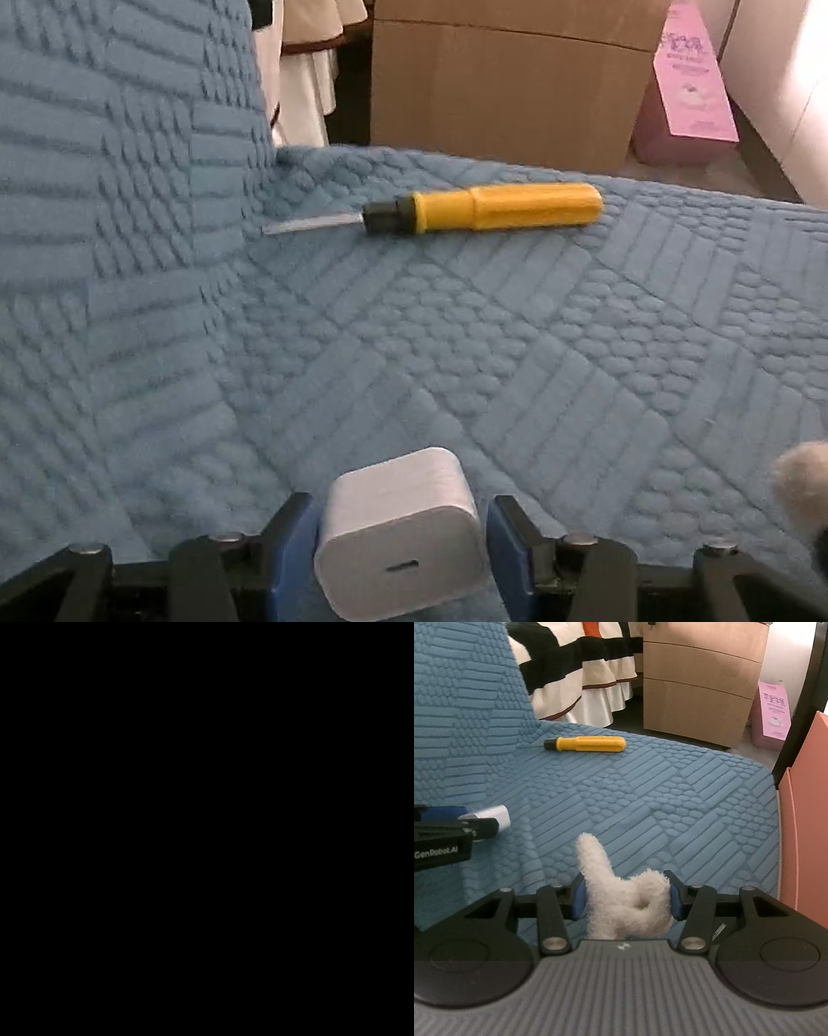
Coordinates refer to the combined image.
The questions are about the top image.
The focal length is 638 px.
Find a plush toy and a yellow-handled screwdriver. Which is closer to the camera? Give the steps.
Plush toy: pixel (827, 485), depth ≈ 15.9 cm
Yellow-handled screwdriver: pixel (487, 208), depth ≈ 28.6 cm
Compare the depths: 15.9 < 28.6
Closer to the camera: plush toy
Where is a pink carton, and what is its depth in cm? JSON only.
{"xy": [686, 83], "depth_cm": 98.5}
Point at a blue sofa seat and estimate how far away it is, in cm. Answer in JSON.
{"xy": [616, 355], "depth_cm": 25.1}
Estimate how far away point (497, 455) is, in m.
0.22
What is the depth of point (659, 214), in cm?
31.1
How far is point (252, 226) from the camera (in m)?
0.28
